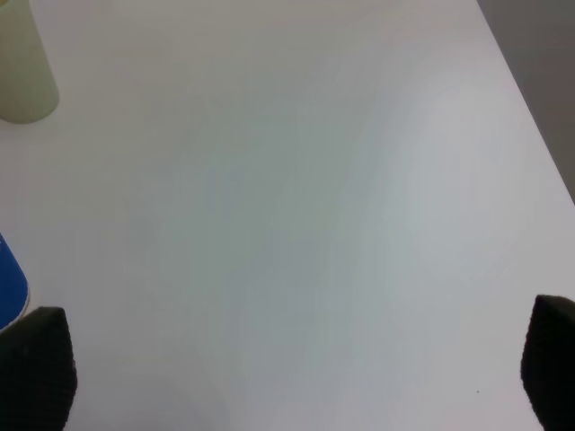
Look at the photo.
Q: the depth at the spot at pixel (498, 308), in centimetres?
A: 35.0 cm
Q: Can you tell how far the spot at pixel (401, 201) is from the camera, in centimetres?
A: 40.3 cm
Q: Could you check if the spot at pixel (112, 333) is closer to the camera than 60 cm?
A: yes
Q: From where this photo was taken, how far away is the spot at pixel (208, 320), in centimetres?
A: 34.3 cm
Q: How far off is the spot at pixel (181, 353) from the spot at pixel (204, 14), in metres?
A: 0.364 m
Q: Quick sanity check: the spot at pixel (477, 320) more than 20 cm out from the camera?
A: yes
